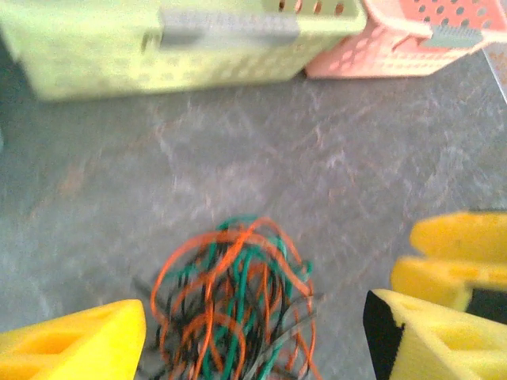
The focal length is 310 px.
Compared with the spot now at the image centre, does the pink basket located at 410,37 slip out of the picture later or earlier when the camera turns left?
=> earlier
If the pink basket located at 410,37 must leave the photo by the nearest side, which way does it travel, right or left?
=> right
